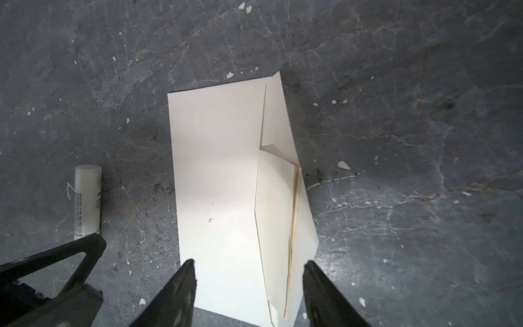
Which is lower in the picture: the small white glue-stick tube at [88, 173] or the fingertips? The fingertips
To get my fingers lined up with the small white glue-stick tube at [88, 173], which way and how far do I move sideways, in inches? 7.7 in left
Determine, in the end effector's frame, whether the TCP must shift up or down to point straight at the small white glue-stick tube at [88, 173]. Down
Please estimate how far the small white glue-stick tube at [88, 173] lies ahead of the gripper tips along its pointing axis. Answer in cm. Approximately 13.5 cm
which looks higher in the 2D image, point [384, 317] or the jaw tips The jaw tips
